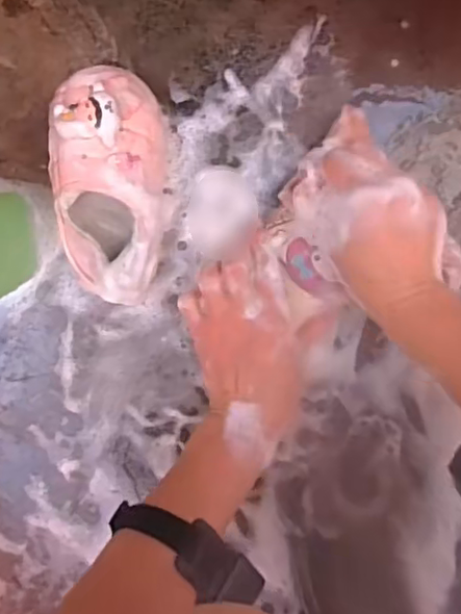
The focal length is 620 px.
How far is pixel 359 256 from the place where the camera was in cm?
46.4

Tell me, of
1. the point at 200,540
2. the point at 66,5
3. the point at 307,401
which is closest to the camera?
the point at 200,540

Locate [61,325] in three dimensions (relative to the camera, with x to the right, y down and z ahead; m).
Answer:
(-0.156, 0.016, 0.566)

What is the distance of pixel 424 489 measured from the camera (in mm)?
585

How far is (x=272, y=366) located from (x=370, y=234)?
129mm

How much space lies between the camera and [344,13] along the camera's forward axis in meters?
0.515

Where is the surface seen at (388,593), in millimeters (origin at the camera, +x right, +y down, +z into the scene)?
(118, 224, 600)

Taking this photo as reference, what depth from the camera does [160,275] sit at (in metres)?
0.554

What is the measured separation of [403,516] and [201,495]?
0.199 meters

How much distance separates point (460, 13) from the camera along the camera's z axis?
0.516 meters

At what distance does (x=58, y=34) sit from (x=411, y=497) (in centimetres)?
48.9

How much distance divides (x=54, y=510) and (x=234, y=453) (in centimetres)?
19.9

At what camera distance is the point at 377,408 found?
0.575 metres

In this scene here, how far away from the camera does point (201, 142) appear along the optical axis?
53.1 cm

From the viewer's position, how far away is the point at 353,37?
519 millimetres

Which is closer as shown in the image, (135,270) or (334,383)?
(135,270)

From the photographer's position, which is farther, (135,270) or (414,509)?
(414,509)

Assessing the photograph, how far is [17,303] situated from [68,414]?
110mm

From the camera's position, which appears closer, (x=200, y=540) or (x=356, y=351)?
(x=200, y=540)

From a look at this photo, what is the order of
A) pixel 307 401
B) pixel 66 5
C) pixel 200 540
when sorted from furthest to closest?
pixel 307 401, pixel 66 5, pixel 200 540

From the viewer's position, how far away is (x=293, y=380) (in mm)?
532

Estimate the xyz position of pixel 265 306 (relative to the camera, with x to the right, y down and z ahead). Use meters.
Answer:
(0.023, -0.004, 0.510)

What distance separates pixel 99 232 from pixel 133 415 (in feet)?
0.542
